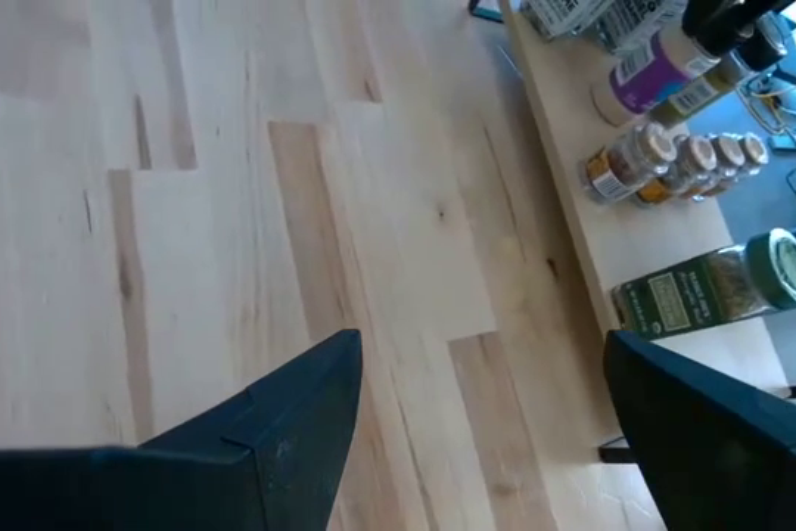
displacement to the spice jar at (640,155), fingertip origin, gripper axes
right by 12.5 cm, up by 1.3 cm, forward by 23.5 cm
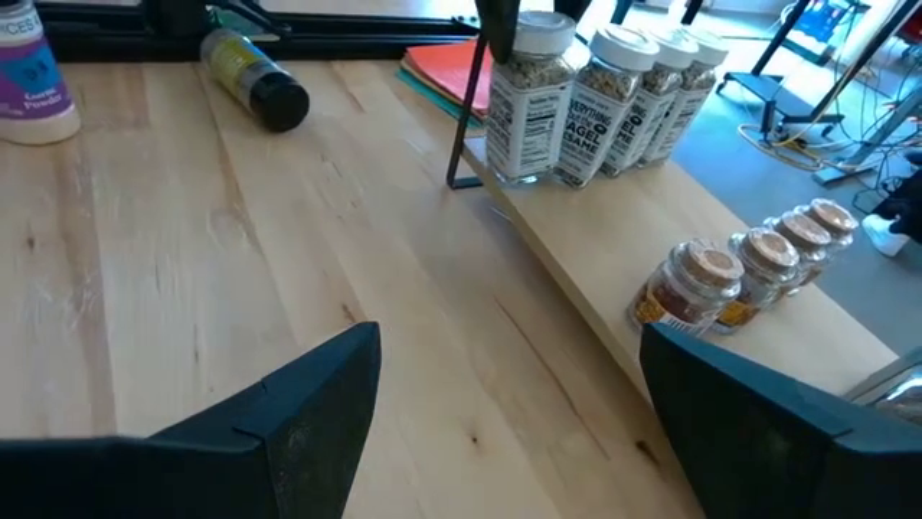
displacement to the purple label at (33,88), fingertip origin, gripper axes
left by 29.6 cm, up by 5.5 cm, forward by 22.6 cm
